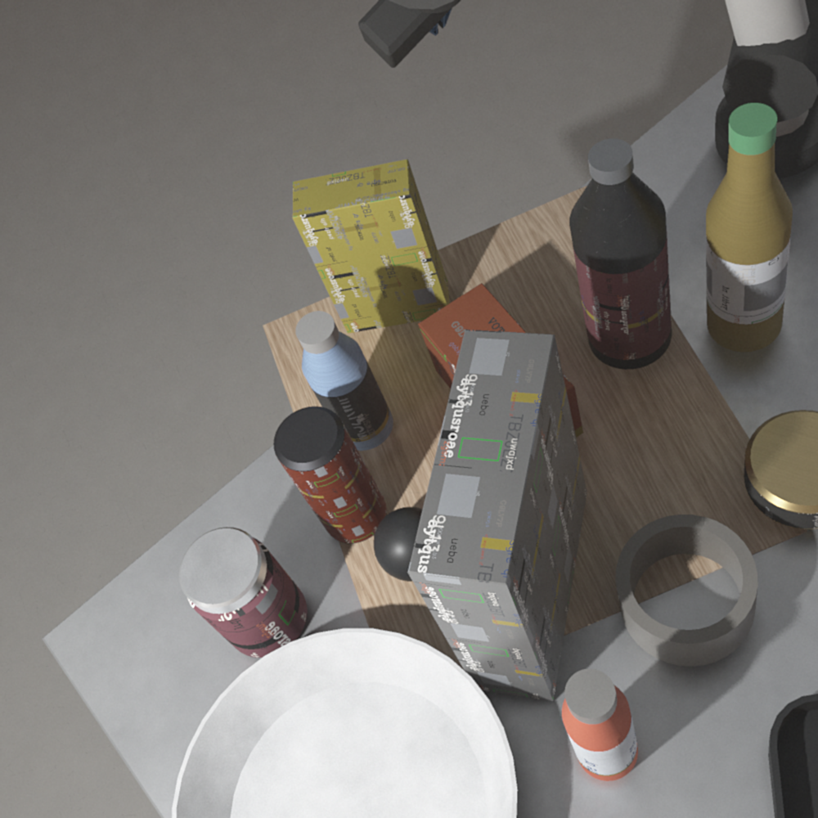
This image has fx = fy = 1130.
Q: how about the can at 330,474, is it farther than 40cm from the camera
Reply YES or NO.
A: YES
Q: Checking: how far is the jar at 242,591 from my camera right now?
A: 78.5cm
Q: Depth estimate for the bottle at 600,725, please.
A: 67.8cm
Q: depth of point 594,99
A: 220.7cm
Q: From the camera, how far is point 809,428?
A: 82.9cm
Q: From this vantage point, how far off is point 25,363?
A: 218.8cm
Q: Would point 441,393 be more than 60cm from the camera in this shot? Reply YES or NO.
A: YES
